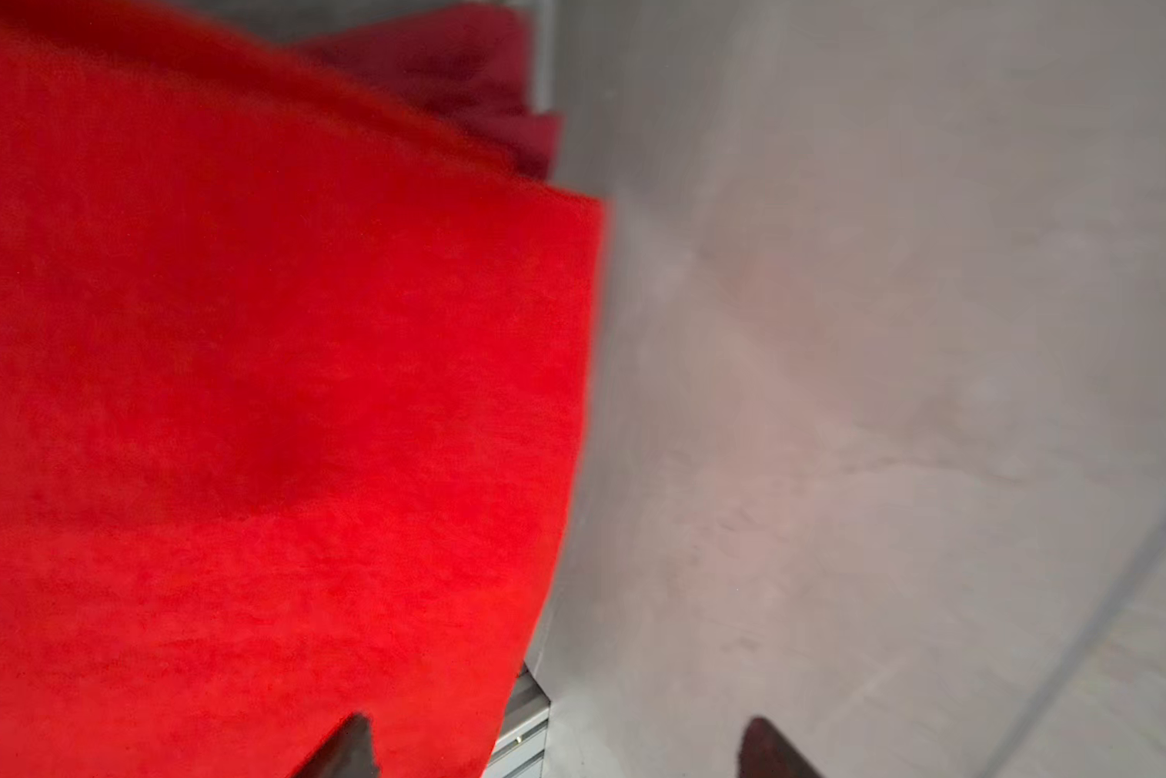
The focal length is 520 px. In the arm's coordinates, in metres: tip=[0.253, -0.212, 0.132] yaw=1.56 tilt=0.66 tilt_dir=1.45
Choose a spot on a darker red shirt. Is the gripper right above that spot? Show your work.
Darker red shirt: at (462, 61)
Spot straight below the gripper: (389, 515)
Offset right in the image ≈ 0.055 m
Offset up in the image ≈ 0.105 m
Image right, in the arm's axes = (cos(yaw), sin(yaw)) = (cos(1.56), sin(1.56)) = (0.011, 1.000)
Image up, in the arm's axes = (-sin(yaw), cos(yaw)) = (-1.000, 0.011)
Move = offset right × image right + offset up × image up = 0.055 × (0.011, 1.000) + 0.105 × (-1.000, 0.011) = (-0.104, 0.056) m
Goal = tip + move = (0.253, -0.212) + (-0.104, 0.056) = (0.149, -0.156) m
Length of the move = √((-0.104)² + 0.056²) = 0.118 m
Lined up (within 0.02 m)? 0.118 ≥ 0.02, so no
